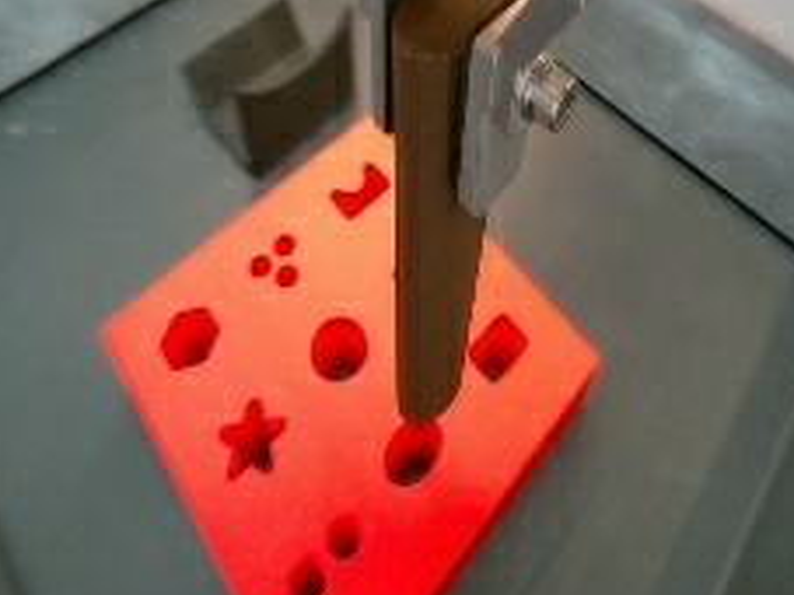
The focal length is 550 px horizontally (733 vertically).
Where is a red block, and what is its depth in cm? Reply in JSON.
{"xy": [260, 372], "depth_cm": 33.5}
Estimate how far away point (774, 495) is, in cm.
34.9
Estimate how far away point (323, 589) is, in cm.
30.5
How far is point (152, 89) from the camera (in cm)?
52.4
